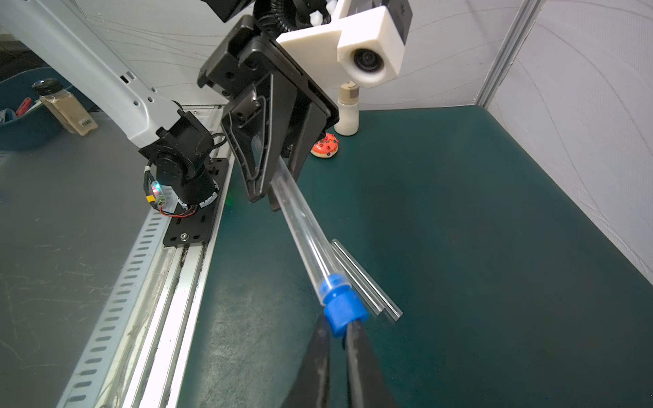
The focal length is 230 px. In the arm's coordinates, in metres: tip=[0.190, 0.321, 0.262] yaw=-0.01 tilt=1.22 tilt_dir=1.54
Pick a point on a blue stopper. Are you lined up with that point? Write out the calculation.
Blue stopper: pixel (340, 310)
Spot straight below the gripper: (335, 329)
Offset right in the picture ~ 0.001 m
Offset up in the picture ~ 0.004 m
Picture right, in the arm's axes = (cos(yaw), sin(yaw)) = (cos(-0.01), sin(-0.01)) = (1.000, -0.010)
Picture up, in the arm's axes = (-sin(yaw), cos(yaw)) = (0.010, 1.000)
Move = offset right * picture right + offset up * picture up = 0.001 * (1.000, -0.010) + 0.004 * (0.010, 1.000) = (0.001, 0.004) m
Goal = tip + move = (0.190, 0.321) + (0.001, 0.004) = (0.191, 0.325) m
Distance to move = sqrt(0.001**2 + 0.004**2) = 0.004 m
Lined up (within 0.02 m)? 0.004 < 0.02, so yes
